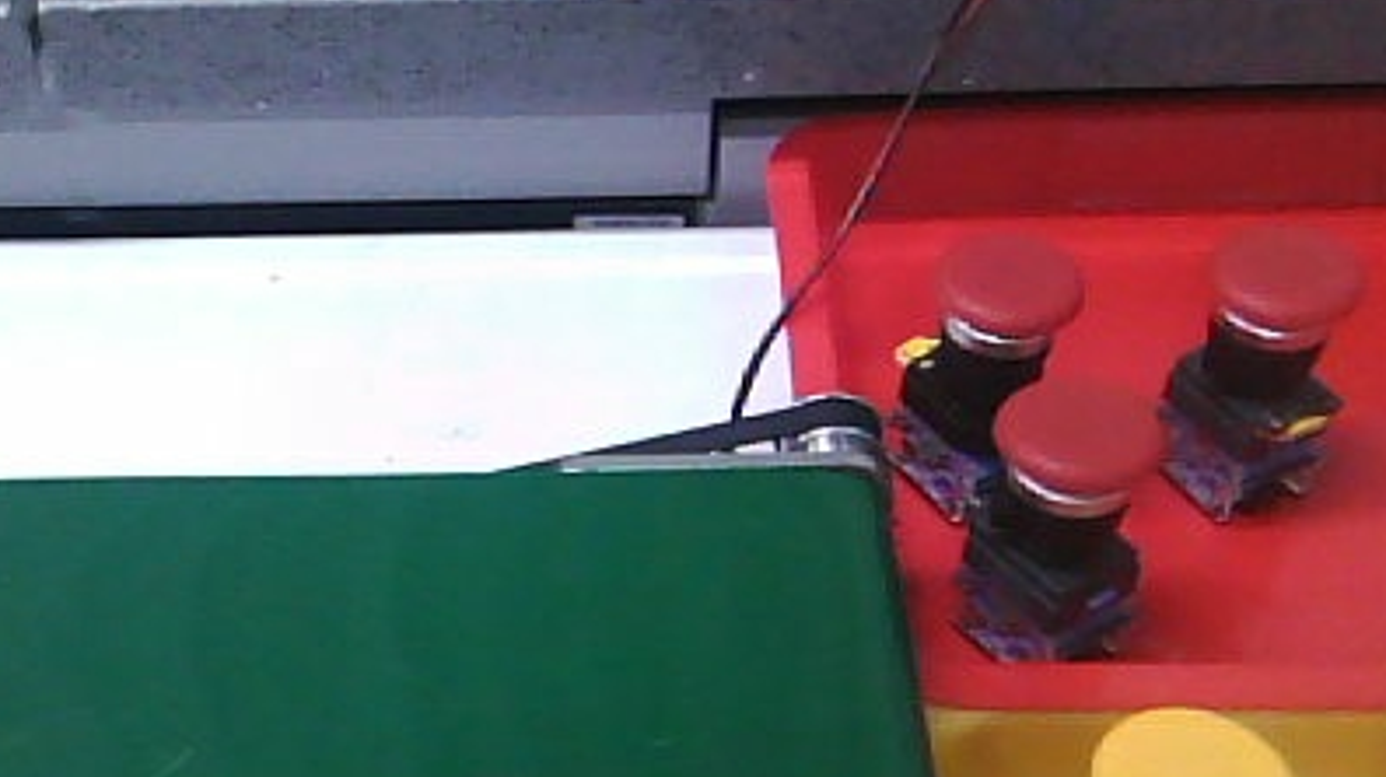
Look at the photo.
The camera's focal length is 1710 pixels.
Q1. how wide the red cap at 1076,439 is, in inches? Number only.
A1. 1.4

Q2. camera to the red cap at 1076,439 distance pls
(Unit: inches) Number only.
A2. 15.6

